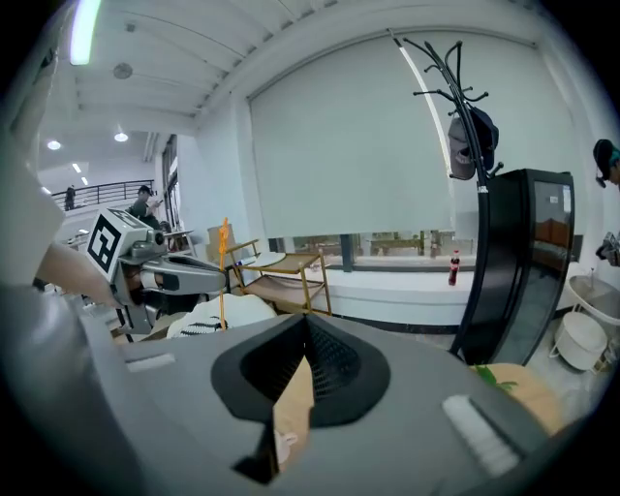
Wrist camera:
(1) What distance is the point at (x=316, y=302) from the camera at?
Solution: 1163 mm.
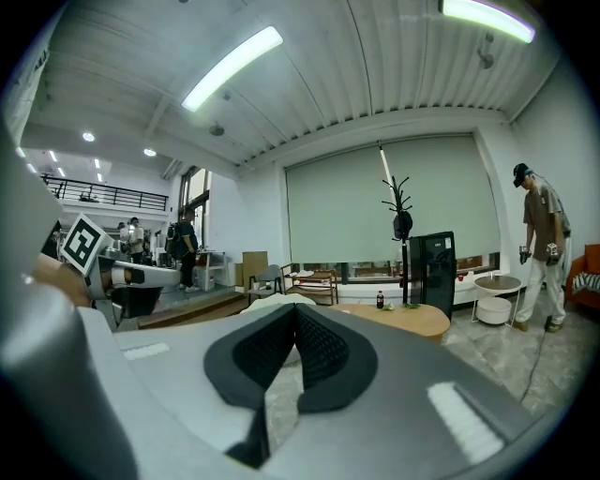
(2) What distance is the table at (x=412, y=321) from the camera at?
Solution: 743 mm.
